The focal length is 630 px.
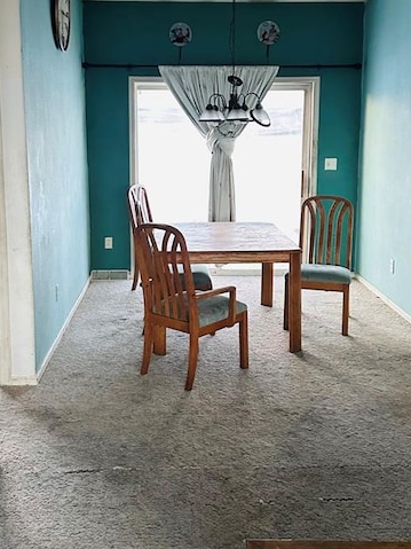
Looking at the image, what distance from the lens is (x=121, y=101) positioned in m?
5.74

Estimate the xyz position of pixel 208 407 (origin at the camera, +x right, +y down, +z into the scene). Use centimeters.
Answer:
(2, 68, 331)

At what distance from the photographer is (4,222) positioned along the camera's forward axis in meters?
3.40

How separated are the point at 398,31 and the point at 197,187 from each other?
2380 mm

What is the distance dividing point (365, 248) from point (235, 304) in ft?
8.12

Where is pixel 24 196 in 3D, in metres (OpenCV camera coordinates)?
(-0.99, -0.43, 3.39)

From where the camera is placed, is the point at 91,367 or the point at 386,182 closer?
the point at 91,367

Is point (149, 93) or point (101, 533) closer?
point (101, 533)

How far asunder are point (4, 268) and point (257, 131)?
133 inches

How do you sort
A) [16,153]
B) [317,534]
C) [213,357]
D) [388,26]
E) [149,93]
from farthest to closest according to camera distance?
1. [149,93]
2. [388,26]
3. [213,357]
4. [16,153]
5. [317,534]

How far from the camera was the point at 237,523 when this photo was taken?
2372mm

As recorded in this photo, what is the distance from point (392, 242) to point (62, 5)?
3095 mm

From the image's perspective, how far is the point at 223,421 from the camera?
3.16 meters

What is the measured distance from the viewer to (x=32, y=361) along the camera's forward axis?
3.61 meters

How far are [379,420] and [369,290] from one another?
2.51 meters

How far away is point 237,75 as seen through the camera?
563cm

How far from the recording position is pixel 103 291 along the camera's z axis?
18.2 ft

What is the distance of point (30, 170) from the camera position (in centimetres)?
342

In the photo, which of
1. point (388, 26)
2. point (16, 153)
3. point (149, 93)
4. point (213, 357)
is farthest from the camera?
point (149, 93)

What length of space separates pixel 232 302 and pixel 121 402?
84cm

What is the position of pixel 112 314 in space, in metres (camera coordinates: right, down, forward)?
(-0.72, 0.30, 4.90)

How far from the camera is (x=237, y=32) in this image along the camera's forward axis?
5.61 meters

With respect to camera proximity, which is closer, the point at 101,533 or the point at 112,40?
the point at 101,533
